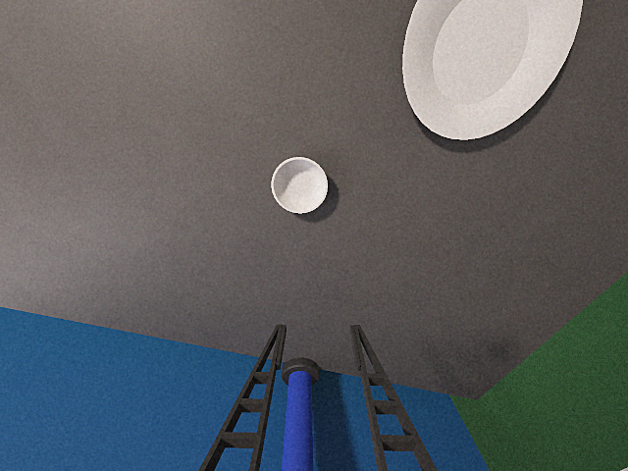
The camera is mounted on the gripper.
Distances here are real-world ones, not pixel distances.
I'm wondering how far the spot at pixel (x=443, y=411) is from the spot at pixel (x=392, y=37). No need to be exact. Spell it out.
ninety-one centimetres
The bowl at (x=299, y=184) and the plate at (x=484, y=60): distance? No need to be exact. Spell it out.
twenty-eight centimetres
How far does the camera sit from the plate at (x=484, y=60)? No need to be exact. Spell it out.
twenty-seven centimetres
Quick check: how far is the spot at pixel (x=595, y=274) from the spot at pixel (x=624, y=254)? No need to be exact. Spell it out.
five centimetres
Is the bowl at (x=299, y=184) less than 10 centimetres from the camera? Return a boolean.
false
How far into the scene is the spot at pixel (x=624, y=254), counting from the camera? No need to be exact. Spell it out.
forty-one centimetres
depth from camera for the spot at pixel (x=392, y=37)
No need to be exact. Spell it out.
twenty-six centimetres
